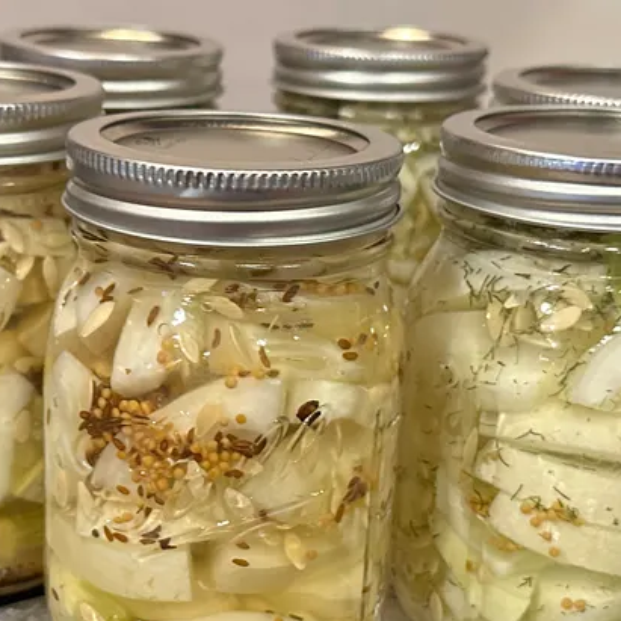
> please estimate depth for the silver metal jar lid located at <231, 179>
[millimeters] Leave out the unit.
337
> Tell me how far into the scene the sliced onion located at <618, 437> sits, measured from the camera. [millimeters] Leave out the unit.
377
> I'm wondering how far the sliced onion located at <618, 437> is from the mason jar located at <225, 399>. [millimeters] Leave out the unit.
94
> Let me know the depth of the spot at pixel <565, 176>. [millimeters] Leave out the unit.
363
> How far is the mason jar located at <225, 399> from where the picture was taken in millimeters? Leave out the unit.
353
